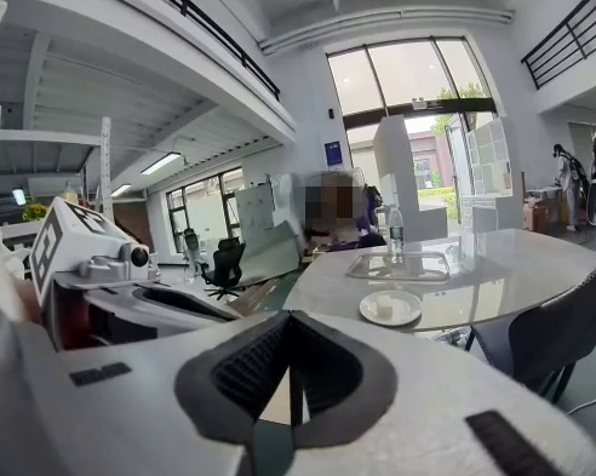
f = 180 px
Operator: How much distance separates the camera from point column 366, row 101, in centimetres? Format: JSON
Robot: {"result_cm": 310.0}
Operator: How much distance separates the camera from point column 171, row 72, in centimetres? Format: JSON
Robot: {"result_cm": 98.2}
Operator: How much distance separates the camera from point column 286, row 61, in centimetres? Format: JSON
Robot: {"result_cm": 312.6}
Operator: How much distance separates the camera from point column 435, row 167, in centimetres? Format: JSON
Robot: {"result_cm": 335.4}
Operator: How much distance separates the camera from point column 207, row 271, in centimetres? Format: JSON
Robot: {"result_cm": 270.1}
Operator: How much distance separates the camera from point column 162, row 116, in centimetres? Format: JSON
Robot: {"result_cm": 189.2}
